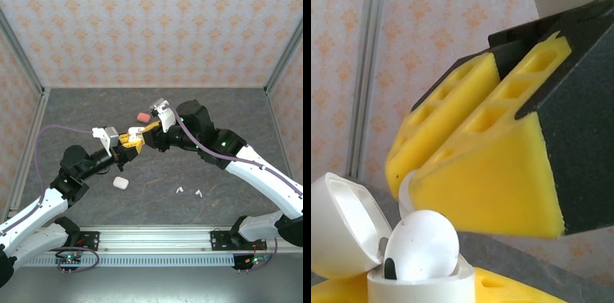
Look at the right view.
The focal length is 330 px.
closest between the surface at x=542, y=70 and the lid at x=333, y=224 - the lid at x=333, y=224
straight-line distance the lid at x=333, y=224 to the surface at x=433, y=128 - 6 centimeters
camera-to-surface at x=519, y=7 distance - 70 centimeters
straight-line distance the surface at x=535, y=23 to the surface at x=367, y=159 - 85 centimeters
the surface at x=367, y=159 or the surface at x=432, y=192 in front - the surface at x=432, y=192
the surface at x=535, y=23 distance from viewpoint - 13 centimeters
